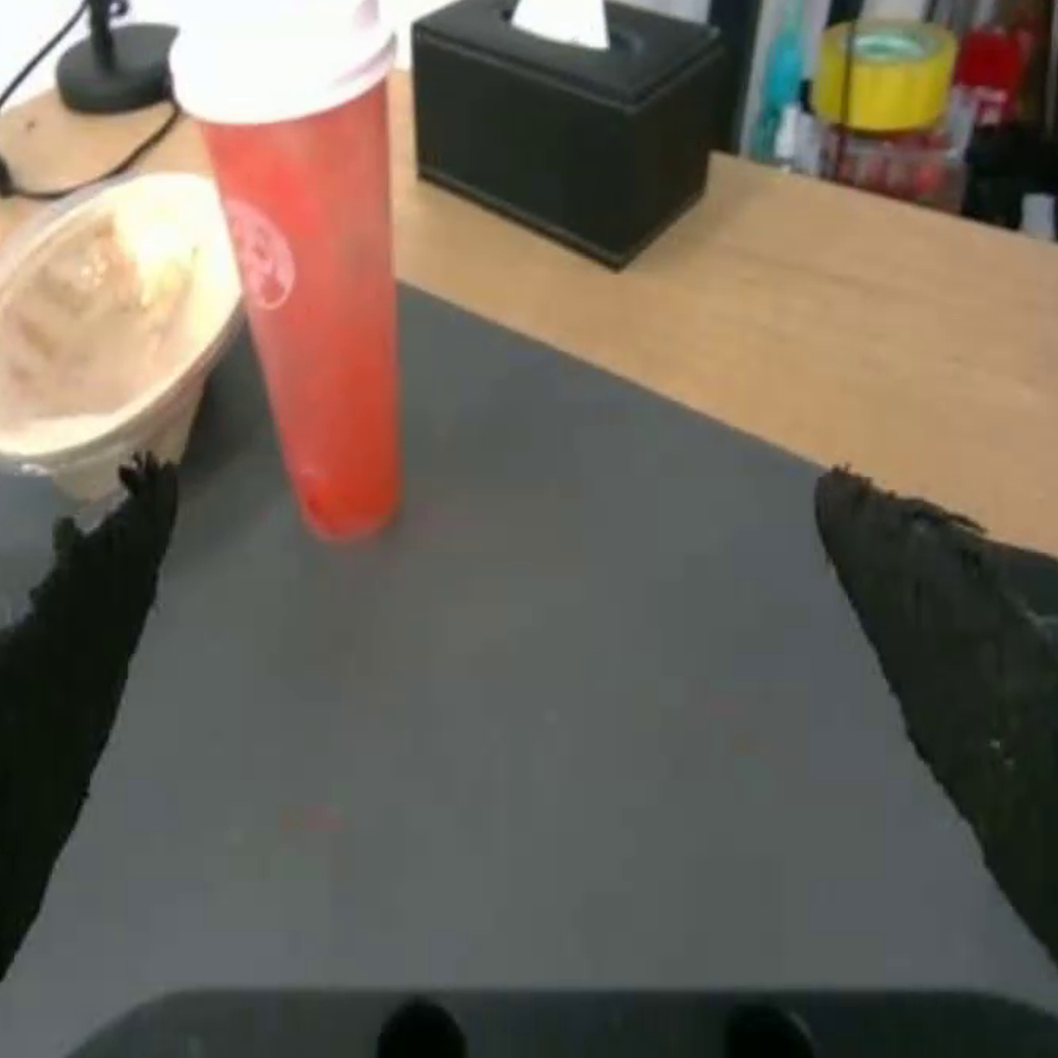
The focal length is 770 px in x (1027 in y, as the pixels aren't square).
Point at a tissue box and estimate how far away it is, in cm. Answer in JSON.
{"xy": [575, 139], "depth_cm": 52.1}
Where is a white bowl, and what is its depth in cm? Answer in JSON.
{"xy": [97, 326], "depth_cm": 47.6}
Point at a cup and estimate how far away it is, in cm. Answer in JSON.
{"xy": [281, 73], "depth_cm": 27.0}
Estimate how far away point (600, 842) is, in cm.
29.3
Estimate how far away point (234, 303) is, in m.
0.406
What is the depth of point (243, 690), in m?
0.343
